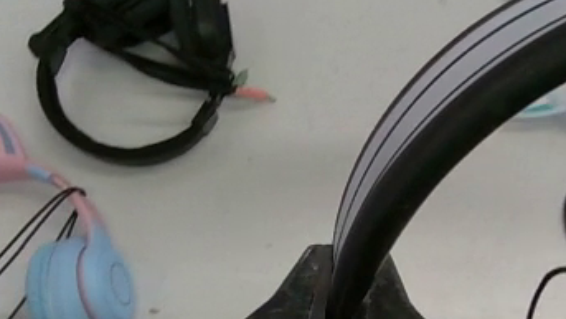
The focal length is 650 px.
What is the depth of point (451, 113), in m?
0.095
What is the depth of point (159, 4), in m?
0.548
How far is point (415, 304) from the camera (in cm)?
54.8
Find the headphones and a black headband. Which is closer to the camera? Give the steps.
Headphones: at (78, 281), depth ≈ 44.8 cm
Black headband: at (126, 10), depth ≈ 54.6 cm
Comparison: 44.8 < 54.6
Closer: headphones
